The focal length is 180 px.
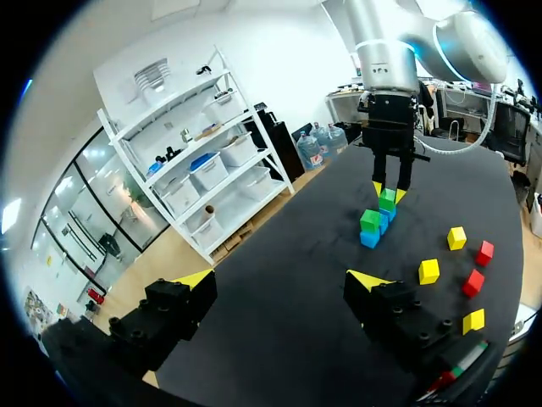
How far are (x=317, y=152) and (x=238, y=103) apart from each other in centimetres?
109.2

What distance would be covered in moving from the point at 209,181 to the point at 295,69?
1979 millimetres

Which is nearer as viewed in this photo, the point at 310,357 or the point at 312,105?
the point at 310,357

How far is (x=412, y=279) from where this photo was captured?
220mm

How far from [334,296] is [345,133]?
7.254 ft

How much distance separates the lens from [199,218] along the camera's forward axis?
1507mm

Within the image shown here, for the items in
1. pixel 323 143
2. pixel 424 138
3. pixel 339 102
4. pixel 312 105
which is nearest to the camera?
pixel 424 138

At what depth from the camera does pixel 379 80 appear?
0.555ft

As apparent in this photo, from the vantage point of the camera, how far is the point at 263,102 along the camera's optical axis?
1.779 metres

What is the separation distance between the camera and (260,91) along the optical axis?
71.85 inches

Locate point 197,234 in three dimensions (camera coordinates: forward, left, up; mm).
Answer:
(1419, 704, -235)

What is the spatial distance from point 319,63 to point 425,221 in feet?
9.557

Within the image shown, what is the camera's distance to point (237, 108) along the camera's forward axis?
131.3cm

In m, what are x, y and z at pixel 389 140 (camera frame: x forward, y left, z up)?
(0.197, -0.149, 0.091)

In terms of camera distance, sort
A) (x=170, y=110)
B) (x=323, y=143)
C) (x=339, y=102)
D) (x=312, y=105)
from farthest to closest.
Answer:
1. (x=339, y=102)
2. (x=312, y=105)
3. (x=323, y=143)
4. (x=170, y=110)

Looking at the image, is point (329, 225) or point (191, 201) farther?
point (191, 201)

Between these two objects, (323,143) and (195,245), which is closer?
(195,245)

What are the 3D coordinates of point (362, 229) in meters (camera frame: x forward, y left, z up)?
(0.311, -0.159, -0.042)

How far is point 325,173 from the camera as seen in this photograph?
0.582 metres

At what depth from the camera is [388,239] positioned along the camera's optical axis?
0.303 meters

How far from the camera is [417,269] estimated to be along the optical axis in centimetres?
22.7

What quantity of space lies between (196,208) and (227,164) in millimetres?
525

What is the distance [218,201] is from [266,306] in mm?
1697
